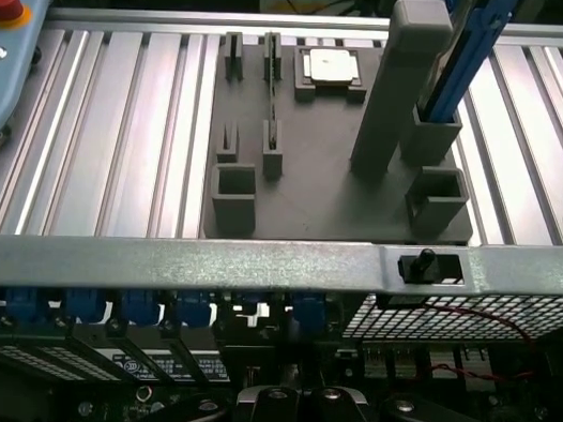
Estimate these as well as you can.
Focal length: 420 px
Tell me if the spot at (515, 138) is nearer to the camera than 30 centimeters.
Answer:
No.
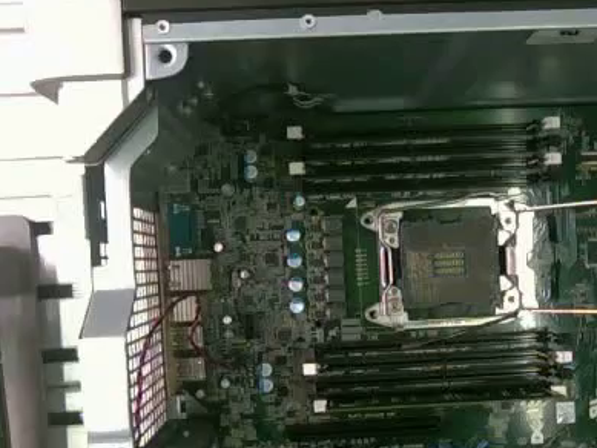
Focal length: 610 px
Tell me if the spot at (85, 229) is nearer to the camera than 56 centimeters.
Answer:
Yes.
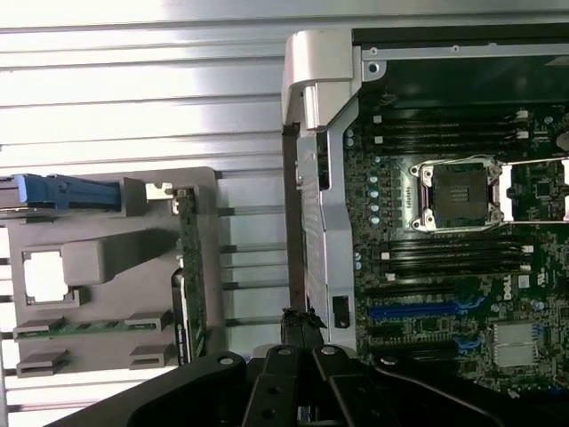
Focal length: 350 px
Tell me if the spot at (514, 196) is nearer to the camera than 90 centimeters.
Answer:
Yes.
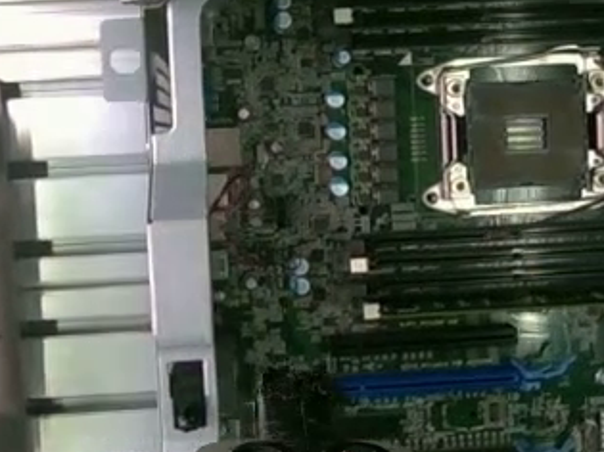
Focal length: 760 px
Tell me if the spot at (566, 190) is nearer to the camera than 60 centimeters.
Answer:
Yes.
